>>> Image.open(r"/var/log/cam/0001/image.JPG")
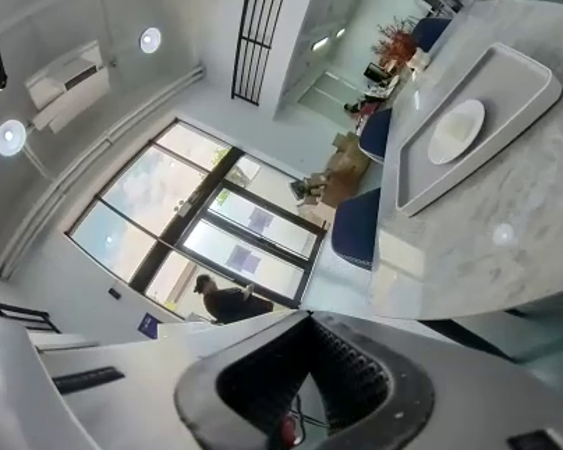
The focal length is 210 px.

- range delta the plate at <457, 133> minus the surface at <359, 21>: -3.5 m
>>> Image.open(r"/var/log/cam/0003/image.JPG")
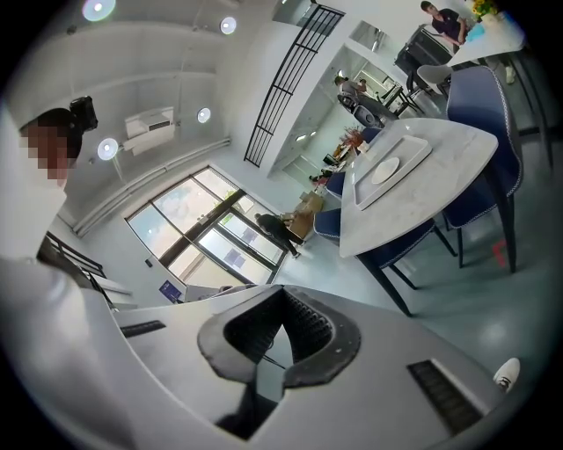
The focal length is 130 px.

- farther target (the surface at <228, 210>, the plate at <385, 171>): the surface at <228, 210>
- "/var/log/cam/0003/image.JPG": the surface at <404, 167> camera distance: 0.4 m
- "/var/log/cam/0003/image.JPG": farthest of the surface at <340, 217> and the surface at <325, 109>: the surface at <325, 109>
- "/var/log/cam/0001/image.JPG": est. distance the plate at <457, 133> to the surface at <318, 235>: 3.9 m
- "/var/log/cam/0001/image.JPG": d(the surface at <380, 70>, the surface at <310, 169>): 3.5 m
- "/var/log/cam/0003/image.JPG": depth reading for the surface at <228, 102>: 3.7 m
